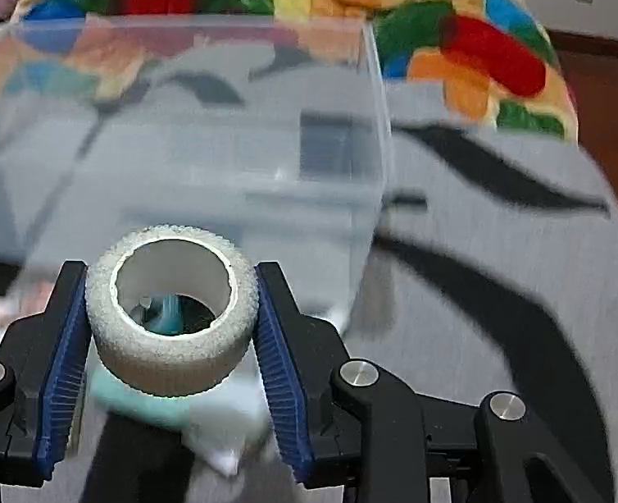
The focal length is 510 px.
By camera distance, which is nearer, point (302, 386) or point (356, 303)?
point (302, 386)

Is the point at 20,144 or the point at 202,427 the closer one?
the point at 202,427

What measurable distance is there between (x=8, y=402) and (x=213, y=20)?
0.28 meters

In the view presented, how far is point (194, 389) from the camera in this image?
11.3 centimetres

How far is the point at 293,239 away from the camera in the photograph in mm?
204

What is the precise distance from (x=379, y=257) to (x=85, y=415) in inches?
6.15

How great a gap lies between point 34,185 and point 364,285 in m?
0.16

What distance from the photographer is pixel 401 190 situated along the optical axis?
293 millimetres

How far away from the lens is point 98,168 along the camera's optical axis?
184 mm

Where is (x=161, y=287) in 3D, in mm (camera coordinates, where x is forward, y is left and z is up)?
(127, 37, -10)

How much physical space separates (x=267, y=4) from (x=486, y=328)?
0.71 metres

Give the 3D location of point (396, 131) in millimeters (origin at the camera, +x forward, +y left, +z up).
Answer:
(336, -61, 78)

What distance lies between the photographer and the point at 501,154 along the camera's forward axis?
32.2 centimetres

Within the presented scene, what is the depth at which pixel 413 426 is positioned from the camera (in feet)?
0.25

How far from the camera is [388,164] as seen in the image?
191 mm

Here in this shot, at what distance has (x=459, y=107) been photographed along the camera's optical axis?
55.2 cm

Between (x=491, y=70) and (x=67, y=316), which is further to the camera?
(x=491, y=70)

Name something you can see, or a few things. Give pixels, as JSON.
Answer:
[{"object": "white tape roll", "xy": [171, 313]}, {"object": "clear plastic bin", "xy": [143, 134]}]
